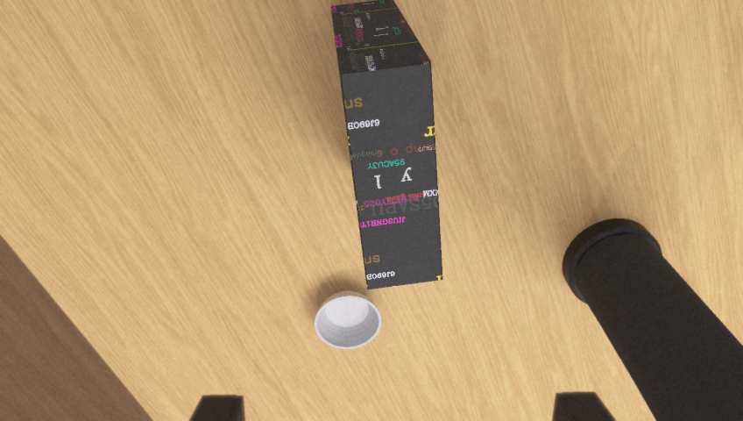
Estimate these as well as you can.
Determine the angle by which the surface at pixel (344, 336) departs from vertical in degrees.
26

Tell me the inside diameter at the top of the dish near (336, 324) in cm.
5.8

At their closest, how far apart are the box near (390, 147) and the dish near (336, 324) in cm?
11.6

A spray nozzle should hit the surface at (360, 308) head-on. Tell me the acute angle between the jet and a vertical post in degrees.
0

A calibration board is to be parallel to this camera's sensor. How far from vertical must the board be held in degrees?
61

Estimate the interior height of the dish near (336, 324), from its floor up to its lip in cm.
2.0

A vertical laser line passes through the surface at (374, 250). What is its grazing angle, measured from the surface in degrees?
90

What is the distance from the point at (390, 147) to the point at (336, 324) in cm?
31.1

